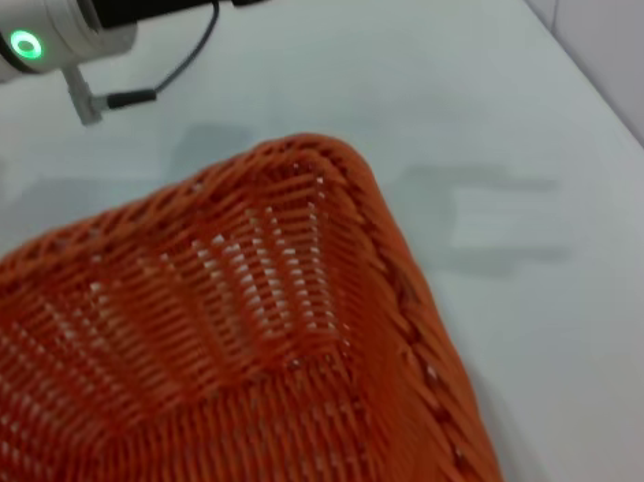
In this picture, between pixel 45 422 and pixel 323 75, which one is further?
pixel 323 75

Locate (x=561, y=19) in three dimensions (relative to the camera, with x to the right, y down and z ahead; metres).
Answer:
(0.168, -0.156, 0.596)

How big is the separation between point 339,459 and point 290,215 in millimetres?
105

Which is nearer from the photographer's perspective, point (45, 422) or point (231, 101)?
point (45, 422)

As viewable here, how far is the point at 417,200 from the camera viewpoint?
48.1 centimetres

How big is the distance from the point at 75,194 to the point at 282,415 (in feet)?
0.706

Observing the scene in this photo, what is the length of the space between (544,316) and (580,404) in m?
0.053

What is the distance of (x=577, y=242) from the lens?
0.446 meters

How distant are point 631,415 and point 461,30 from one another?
35.3 centimetres

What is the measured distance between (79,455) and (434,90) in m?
0.336

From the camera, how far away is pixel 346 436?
1.175 ft

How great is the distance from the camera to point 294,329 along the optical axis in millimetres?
386

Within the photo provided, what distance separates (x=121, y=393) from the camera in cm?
37.1

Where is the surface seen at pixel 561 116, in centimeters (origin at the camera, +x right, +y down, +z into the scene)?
(15.1, -7.9, 53.4)

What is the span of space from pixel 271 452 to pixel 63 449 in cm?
9.2

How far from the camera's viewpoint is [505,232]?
45.5cm

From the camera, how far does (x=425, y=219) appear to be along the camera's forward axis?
1.534ft

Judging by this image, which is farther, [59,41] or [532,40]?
[532,40]

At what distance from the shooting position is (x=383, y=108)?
21.82 inches

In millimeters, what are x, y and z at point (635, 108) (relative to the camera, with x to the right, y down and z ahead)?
(188, -80, 509)

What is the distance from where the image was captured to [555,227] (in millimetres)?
456
